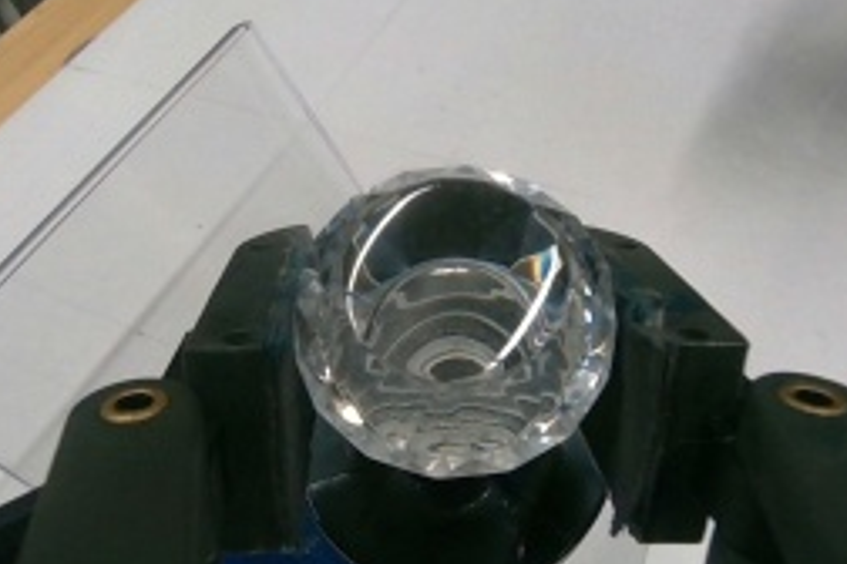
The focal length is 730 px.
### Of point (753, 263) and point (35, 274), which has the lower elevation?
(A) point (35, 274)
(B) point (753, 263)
B

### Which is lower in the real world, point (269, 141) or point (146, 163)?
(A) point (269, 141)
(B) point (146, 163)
A

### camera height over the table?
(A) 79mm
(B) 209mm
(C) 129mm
B

